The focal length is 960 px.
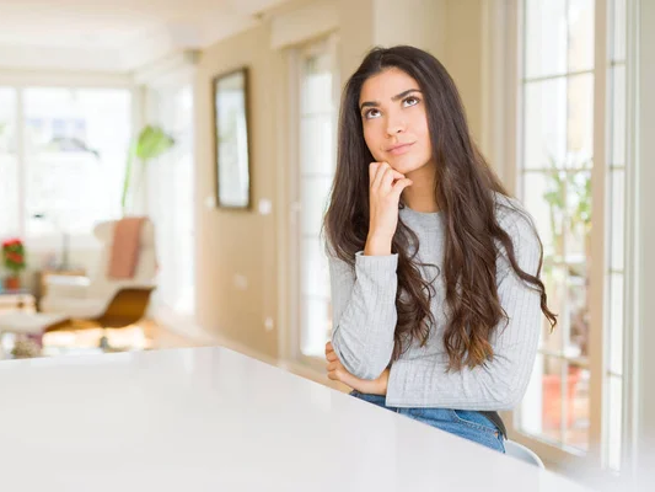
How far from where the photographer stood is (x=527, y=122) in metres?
3.97

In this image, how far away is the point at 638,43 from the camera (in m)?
3.17

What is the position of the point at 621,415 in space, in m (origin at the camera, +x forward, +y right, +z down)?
(3.40, 1.04, 0.60)

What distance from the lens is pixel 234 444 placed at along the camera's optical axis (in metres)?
1.04

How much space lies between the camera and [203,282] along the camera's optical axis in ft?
25.1

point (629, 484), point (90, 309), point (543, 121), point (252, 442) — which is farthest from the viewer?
point (90, 309)

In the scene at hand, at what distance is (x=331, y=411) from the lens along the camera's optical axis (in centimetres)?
120

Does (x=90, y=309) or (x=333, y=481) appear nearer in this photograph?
(x=333, y=481)

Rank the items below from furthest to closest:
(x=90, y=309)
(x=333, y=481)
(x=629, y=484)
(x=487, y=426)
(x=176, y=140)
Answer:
(x=176, y=140) → (x=90, y=309) → (x=629, y=484) → (x=487, y=426) → (x=333, y=481)

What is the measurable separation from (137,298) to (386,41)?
10.1ft

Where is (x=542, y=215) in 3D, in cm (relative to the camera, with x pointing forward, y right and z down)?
(390, 87, -12)

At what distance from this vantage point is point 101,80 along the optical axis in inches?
359

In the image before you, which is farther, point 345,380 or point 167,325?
point 167,325

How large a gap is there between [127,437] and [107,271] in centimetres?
621

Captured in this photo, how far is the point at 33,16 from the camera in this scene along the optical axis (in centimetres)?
710

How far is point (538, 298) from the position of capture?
1605mm

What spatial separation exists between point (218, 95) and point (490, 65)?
3436 millimetres

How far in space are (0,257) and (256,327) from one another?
11.1 feet

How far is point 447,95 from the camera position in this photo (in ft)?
5.34

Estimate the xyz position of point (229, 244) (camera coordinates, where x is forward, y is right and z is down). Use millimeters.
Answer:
(7050, -725, -14)

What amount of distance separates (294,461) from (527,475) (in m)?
0.23

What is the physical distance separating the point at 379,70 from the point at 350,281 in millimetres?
377

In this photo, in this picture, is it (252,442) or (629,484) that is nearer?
(252,442)
